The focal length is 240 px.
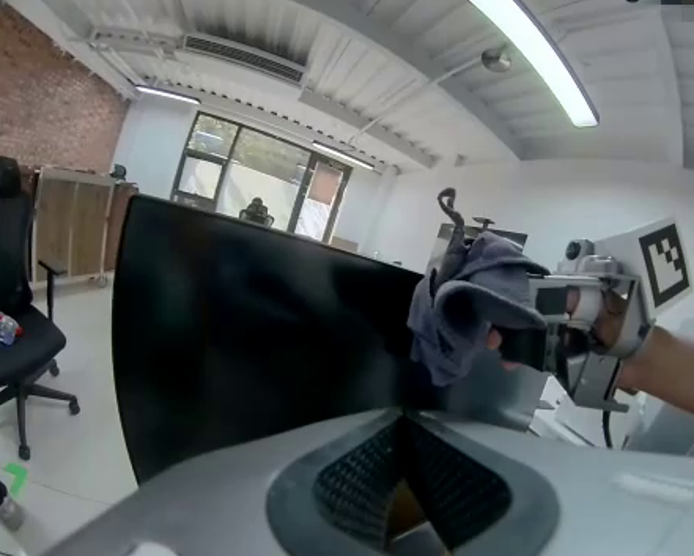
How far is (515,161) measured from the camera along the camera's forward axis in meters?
2.261

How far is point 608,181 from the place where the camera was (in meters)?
1.262

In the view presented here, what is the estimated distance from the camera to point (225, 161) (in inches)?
178.63

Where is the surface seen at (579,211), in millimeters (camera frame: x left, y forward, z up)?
(-2086, 1504, 669)

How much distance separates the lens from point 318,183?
513.7cm

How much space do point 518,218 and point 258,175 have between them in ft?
15.656

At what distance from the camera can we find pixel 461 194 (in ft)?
9.840

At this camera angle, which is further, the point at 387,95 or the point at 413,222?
the point at 413,222

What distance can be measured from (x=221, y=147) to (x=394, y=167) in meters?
3.617

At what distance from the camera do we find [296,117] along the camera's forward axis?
4.089 meters

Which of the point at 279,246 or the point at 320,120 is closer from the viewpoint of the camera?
the point at 279,246

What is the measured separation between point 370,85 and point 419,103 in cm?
60.4

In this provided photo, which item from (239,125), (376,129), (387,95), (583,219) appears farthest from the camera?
(239,125)

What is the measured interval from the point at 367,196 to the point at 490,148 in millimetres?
2995

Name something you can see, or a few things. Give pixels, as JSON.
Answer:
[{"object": "dark panel", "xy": [254, 353]}, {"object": "cloth", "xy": [463, 298]}]

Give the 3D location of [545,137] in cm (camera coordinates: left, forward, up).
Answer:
(-201.0, 178.4, 157.3)

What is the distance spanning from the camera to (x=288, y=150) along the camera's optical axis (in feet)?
15.755

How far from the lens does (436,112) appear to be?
2.402 meters
